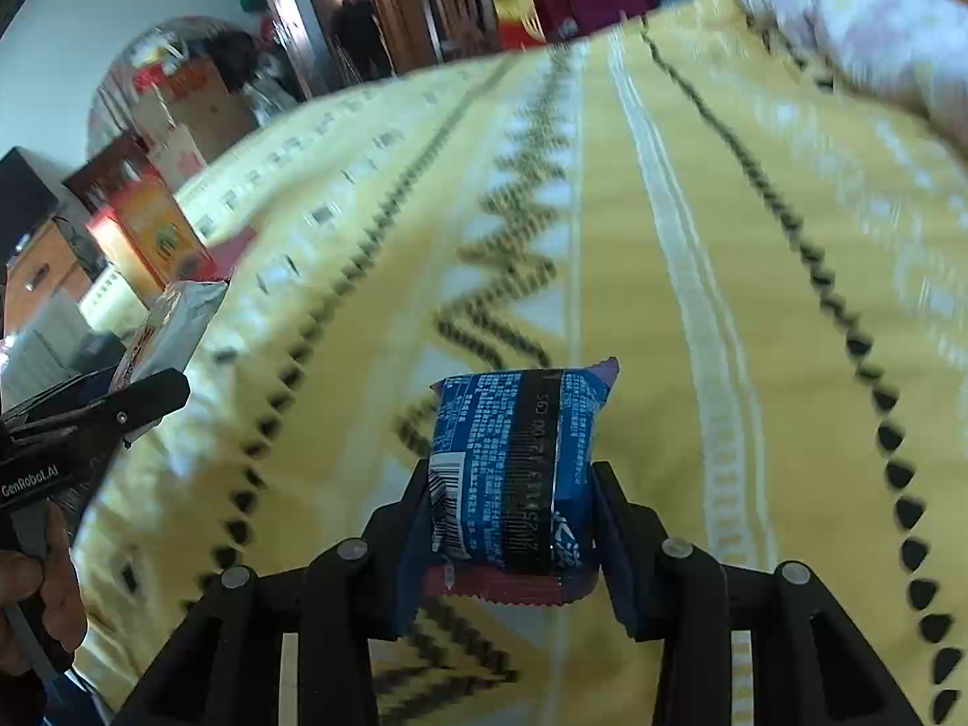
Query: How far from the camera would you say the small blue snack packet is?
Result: It's roughly 10.3 cm from the lens.
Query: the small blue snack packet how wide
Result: Best guess: 4.2 cm.
